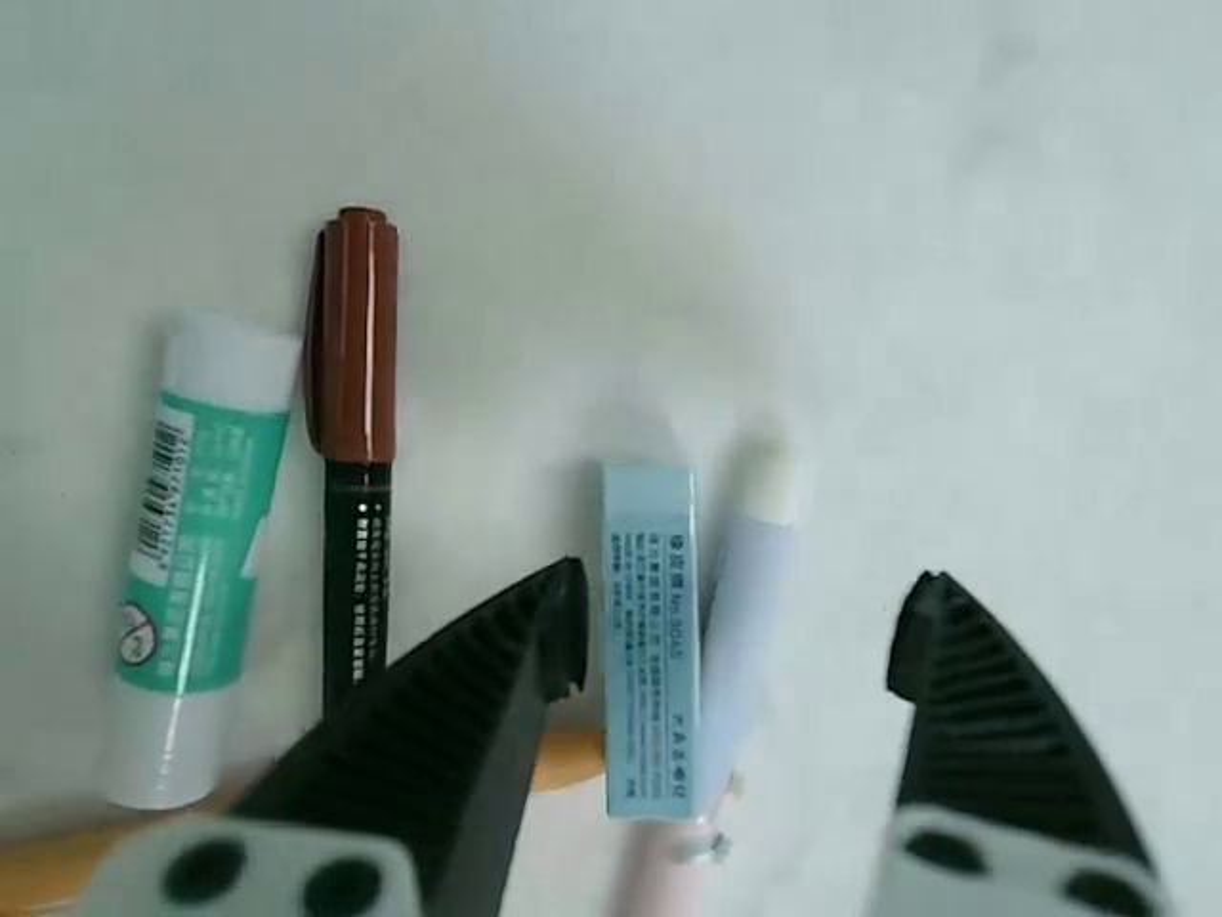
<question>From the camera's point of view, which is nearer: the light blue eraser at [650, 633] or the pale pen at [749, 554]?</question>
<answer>Closer: the light blue eraser</answer>
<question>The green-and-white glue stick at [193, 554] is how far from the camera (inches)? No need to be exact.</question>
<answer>5 inches.</answer>
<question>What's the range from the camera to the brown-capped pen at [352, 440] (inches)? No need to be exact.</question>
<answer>I'd estimate 6 inches.</answer>
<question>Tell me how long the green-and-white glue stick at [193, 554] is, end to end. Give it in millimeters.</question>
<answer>It's about 84 millimeters long.</answer>
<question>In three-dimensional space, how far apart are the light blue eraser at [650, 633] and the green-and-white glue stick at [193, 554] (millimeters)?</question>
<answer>They're about 76 millimeters apart.</answer>
